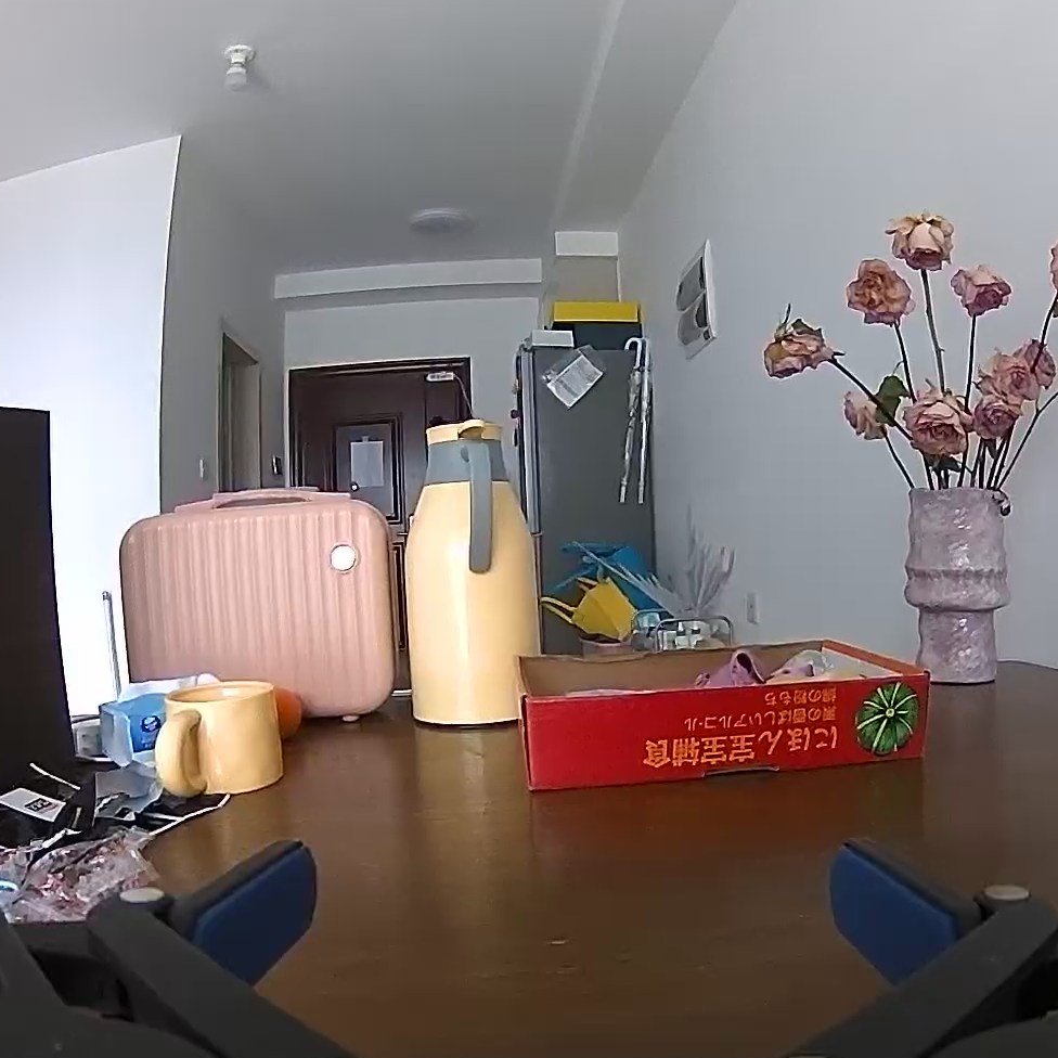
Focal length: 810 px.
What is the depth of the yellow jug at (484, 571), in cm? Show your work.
Physical size ~ 13.3 cm
Edge pixels: (405, 577), (533, 568)
Size in pixels = sqrt((533 - 405)**2 + (577 - 568)**2) = 128 px
Depth = focal length * physical size / size in pixels = 810 * 13.3 / 128 = 84.2 cm
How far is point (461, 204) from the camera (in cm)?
367.2
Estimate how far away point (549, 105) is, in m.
2.717
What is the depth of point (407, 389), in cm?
497.5
